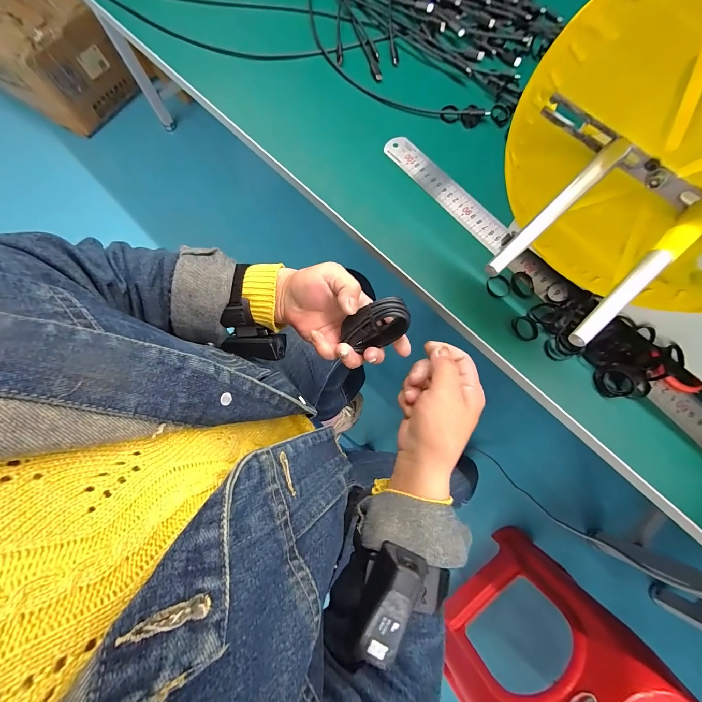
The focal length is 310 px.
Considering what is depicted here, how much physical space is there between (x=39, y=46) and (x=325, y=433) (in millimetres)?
1974

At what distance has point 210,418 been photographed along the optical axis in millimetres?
183

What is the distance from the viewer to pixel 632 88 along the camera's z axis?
6.45 inches

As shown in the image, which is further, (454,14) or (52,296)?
(454,14)

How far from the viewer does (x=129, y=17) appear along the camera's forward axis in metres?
0.486

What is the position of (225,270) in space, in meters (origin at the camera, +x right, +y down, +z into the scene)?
(-0.122, -0.078, 0.298)

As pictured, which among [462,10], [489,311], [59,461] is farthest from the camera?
[462,10]

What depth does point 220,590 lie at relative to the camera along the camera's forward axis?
12.2cm

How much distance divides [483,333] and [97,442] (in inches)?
13.32

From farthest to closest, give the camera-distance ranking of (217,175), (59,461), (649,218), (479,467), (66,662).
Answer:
(217,175)
(479,467)
(649,218)
(59,461)
(66,662)

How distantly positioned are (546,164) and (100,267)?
0.364 meters

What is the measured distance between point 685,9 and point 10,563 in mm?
349

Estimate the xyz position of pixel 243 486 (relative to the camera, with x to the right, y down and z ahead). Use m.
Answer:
(-0.058, 0.073, 0.165)

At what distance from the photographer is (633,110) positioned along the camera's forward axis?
0.169 m

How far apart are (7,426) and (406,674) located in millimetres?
272

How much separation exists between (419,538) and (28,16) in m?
2.189

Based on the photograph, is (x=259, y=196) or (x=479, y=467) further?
(x=259, y=196)

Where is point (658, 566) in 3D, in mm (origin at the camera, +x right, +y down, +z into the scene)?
(717, 502, 714)

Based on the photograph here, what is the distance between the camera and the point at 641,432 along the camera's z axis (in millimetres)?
320

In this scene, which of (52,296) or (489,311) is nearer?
(52,296)

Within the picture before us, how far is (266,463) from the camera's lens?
0.183 meters

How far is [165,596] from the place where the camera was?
113mm

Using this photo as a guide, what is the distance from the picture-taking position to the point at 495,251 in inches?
14.10
